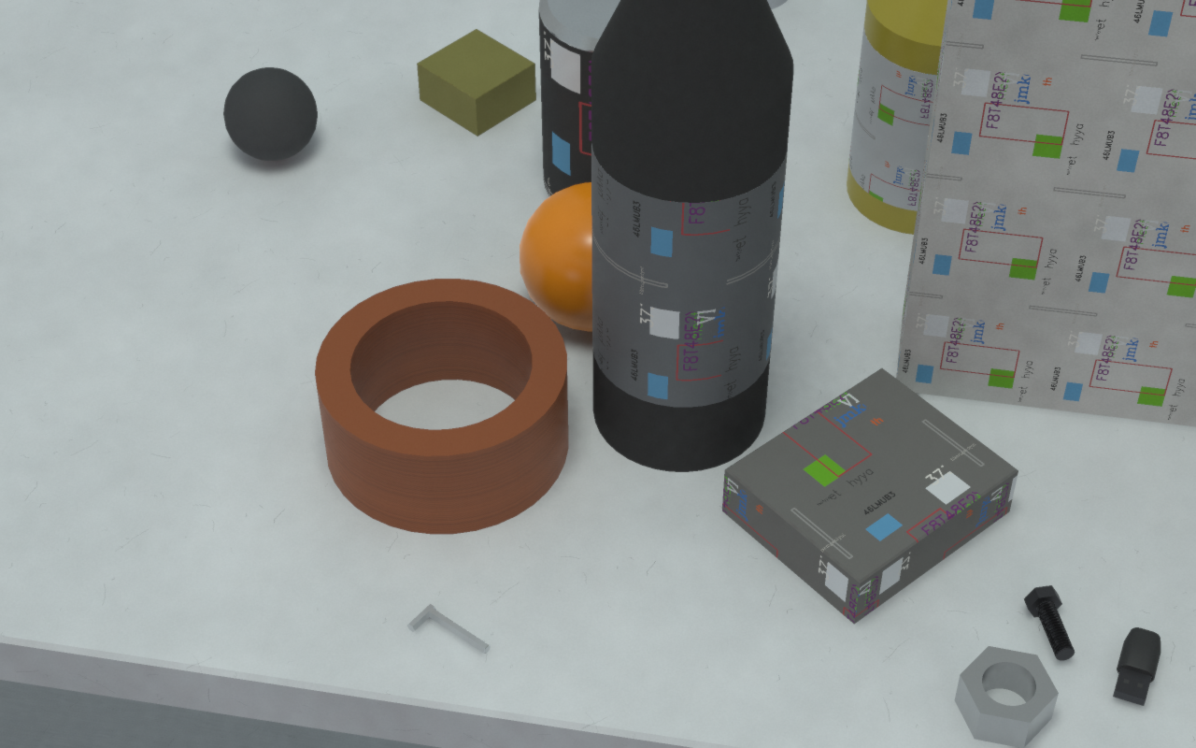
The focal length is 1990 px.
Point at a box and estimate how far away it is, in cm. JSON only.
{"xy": [868, 493], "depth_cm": 80.6}
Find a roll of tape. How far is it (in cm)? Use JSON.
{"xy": [452, 461], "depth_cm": 79.6}
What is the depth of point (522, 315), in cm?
85.0
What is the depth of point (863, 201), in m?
0.96
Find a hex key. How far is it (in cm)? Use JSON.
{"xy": [448, 625], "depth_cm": 78.9}
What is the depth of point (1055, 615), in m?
0.78
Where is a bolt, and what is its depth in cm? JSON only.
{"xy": [1050, 619], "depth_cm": 78.3}
